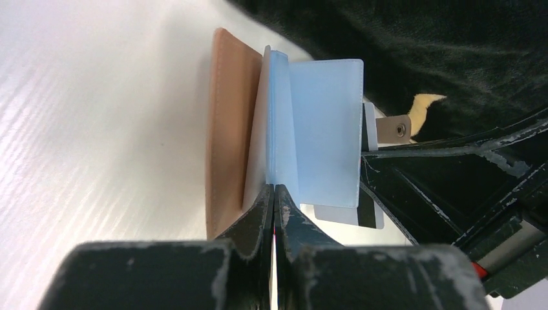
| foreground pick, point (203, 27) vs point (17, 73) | point (17, 73) |
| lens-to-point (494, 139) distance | 124 millimeters |
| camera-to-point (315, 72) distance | 173 millimeters |
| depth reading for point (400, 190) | 162 millimeters |
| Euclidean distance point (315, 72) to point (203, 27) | 75 millimeters |
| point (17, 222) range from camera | 128 millimeters |
